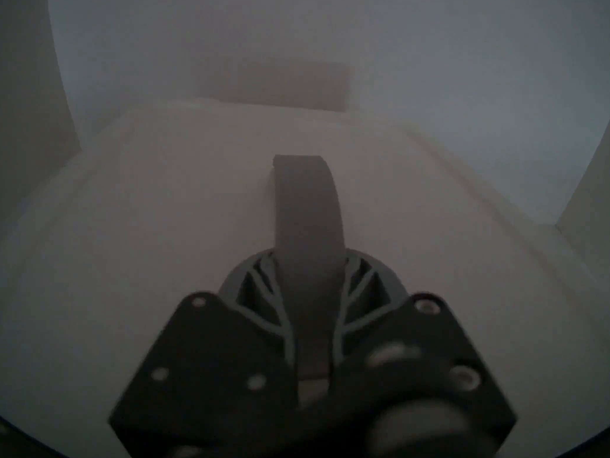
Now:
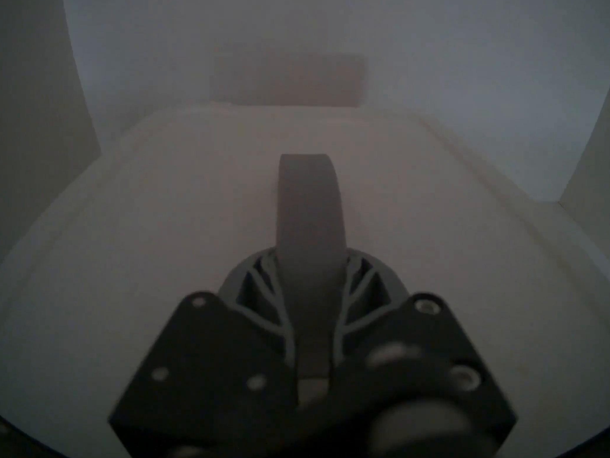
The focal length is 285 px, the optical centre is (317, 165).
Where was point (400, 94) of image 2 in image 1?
[387, 106]
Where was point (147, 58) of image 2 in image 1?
[126, 58]
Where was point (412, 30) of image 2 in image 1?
[401, 39]
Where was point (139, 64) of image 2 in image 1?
[118, 64]
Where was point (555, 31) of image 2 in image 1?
[558, 45]
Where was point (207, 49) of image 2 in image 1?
[186, 51]
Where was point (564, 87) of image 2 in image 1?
[566, 105]
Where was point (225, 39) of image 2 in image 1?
[204, 41]
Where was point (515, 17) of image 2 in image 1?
[514, 28]
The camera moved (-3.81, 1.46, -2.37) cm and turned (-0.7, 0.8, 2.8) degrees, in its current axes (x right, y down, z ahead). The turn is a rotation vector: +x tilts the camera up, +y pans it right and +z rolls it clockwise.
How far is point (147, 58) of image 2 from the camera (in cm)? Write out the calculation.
In image 1: (126, 58)
Lens distortion: too large to triangulate
Estimated depth: about 41.8 cm
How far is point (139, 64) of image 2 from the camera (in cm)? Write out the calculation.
In image 1: (118, 64)
Lens distortion: too large to triangulate
Estimated depth: about 42.3 cm
